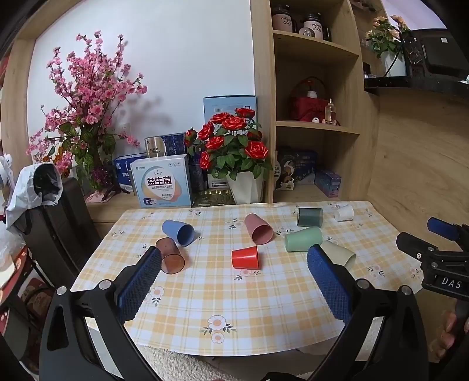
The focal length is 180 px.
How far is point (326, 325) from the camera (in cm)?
28.1
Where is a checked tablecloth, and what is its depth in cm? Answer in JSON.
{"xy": [205, 296], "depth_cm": 38.5}
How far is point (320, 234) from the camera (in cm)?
47.9
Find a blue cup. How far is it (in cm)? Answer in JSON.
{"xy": [178, 232], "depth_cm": 52.0}
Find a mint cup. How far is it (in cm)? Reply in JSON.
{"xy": [303, 239], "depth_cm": 48.7}
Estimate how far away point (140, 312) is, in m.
0.322
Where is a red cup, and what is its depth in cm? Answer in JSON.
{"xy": [245, 257], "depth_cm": 44.0}
